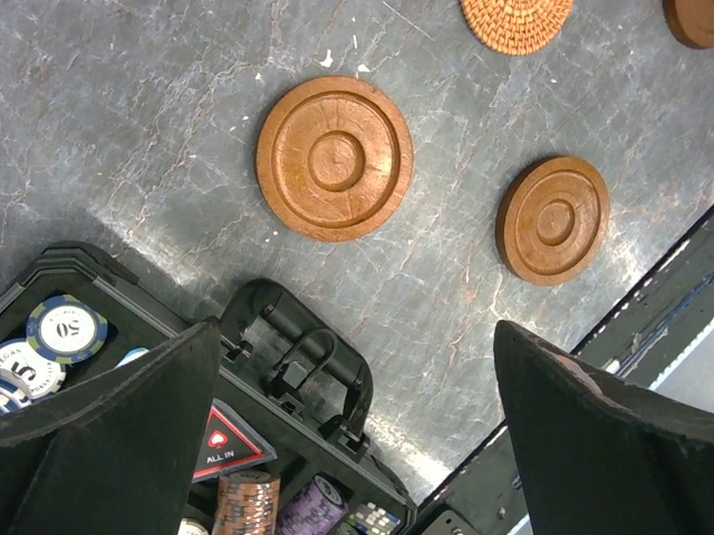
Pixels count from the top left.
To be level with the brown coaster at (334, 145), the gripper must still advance 18.8 centimetres.
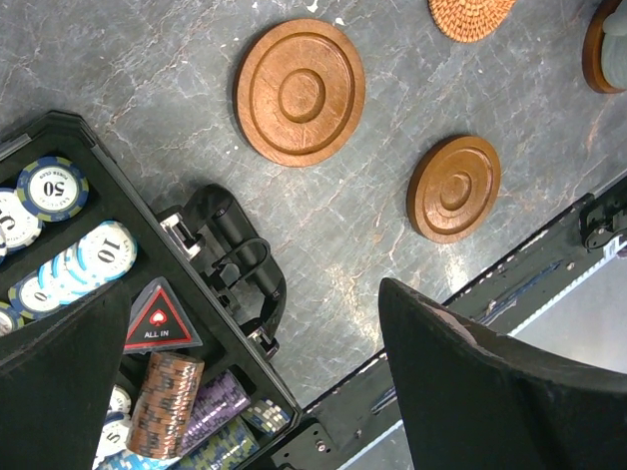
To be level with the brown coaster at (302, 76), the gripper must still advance 22.0 centimetres.
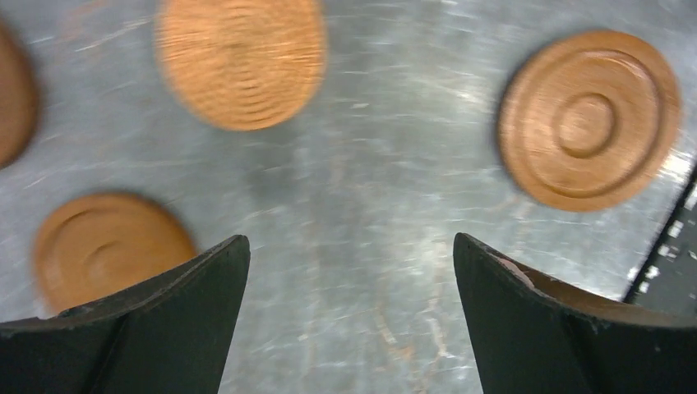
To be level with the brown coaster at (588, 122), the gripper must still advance 9.6 centimetres.
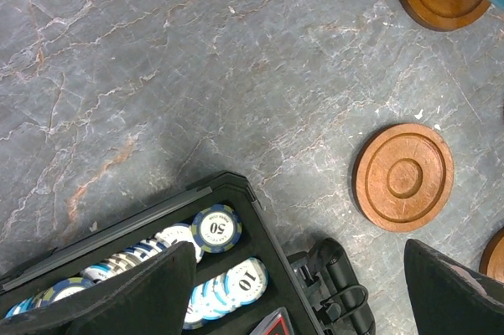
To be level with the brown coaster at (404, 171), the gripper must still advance 17.3 centimetres.
